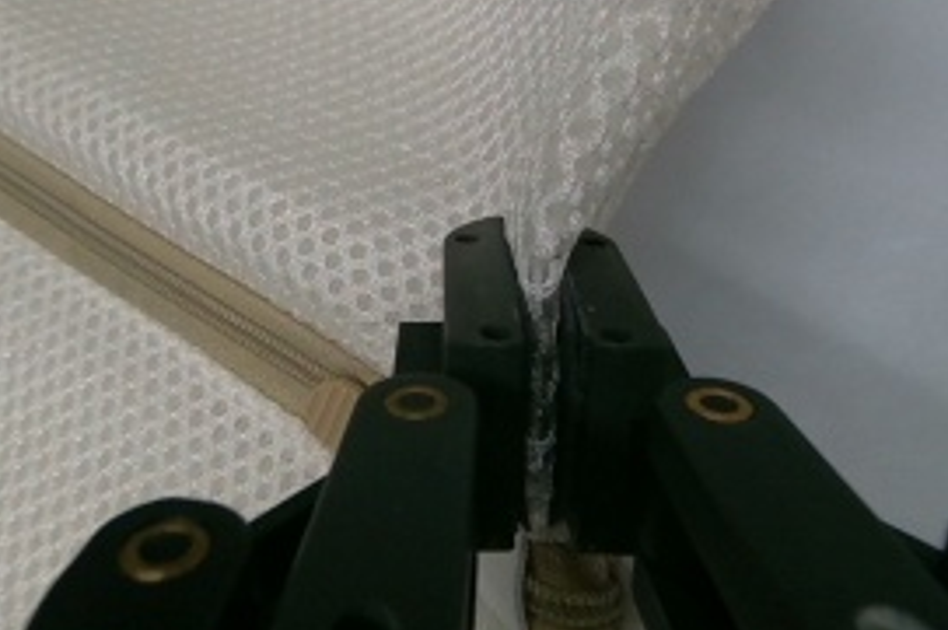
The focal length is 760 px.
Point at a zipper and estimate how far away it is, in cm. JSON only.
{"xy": [250, 334], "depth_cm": 15.8}
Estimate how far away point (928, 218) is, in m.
0.145
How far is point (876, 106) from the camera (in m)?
0.152
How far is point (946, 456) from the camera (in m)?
0.136
